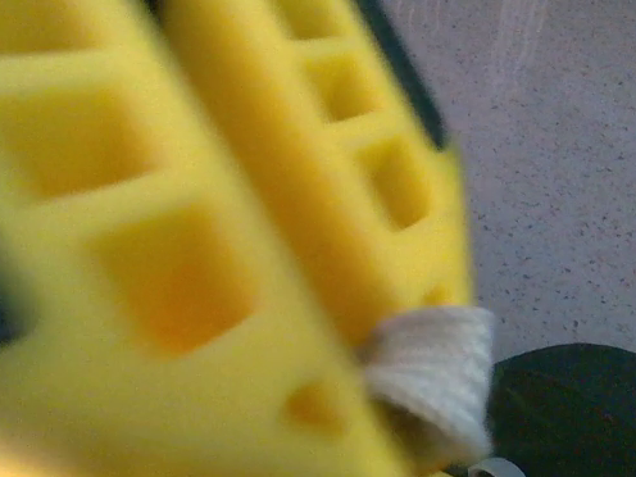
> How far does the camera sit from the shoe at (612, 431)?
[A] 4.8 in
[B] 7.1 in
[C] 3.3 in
[B]
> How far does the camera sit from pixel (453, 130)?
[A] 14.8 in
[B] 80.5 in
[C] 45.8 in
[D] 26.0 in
[A]
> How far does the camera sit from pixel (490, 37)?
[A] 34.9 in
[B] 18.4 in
[B]
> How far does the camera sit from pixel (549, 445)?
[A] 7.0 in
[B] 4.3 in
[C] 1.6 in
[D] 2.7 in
[A]
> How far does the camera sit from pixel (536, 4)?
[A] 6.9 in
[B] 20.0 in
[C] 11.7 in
[B]
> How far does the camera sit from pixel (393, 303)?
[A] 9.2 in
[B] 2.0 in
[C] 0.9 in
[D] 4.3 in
[B]
